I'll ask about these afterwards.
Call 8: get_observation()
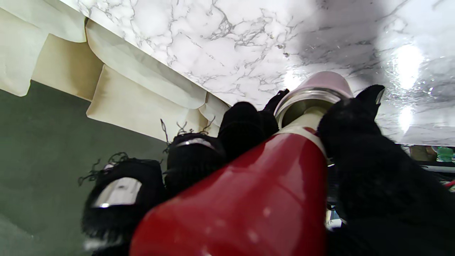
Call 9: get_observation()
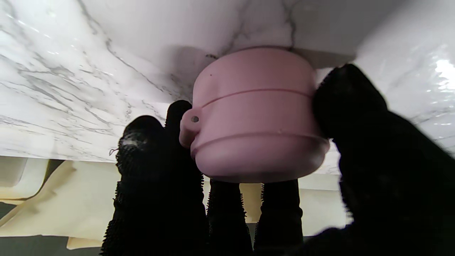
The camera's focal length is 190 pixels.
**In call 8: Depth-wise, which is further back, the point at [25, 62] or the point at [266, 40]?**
point at [25, 62]

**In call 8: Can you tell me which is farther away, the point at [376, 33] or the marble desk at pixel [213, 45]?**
marble desk at pixel [213, 45]

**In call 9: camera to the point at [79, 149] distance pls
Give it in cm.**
27.0

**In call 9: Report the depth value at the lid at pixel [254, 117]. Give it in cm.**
6.9

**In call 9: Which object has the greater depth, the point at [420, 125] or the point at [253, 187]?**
point at [253, 187]

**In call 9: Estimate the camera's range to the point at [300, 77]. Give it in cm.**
7.6

